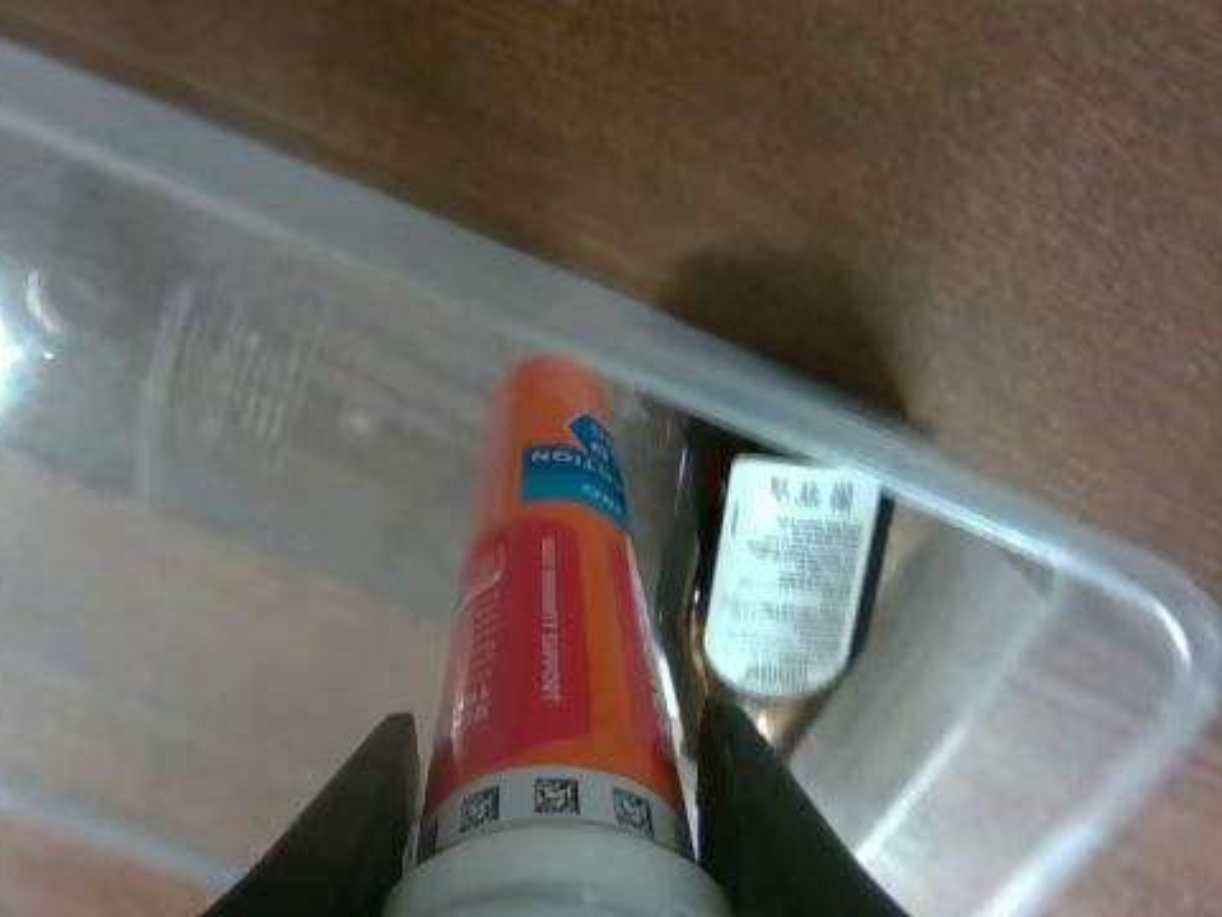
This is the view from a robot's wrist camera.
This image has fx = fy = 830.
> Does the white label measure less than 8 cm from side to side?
yes
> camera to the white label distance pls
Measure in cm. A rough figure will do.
The depth is 19 cm.
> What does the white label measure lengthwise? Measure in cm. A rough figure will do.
Around 5 cm long.
